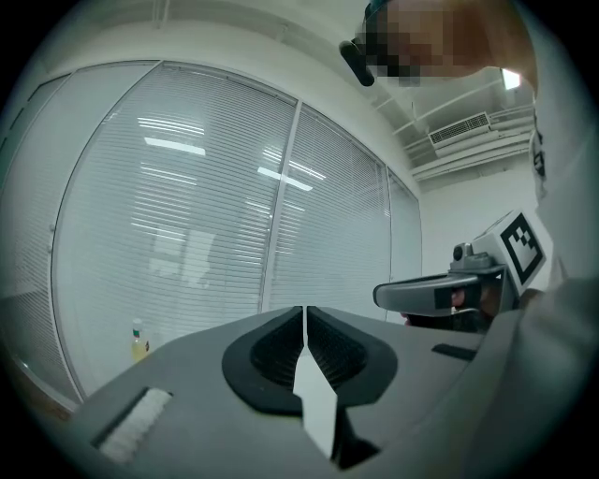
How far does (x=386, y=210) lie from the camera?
121.8 cm

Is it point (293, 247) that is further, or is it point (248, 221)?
point (293, 247)

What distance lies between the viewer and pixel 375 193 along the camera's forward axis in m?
1.16

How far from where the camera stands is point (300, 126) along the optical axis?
0.81 metres

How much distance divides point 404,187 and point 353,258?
5.062 feet

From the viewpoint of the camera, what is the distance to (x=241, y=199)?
23.16 inches

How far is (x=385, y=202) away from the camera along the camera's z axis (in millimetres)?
1230

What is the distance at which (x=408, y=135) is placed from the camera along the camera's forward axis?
5.902 feet

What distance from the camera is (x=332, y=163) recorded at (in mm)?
909

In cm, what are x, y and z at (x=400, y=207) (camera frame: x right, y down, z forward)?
(115.2, -37.0, 142.1)

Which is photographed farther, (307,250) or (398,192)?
(398,192)

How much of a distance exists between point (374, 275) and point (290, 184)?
90.8cm

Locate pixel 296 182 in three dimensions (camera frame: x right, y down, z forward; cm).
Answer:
(-2.4, -30.7, 73.8)

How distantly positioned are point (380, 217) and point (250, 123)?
47.19 inches

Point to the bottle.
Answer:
(138, 340)

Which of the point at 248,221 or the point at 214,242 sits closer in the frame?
the point at 214,242

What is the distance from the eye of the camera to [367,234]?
3.323ft

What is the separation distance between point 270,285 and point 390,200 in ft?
4.62
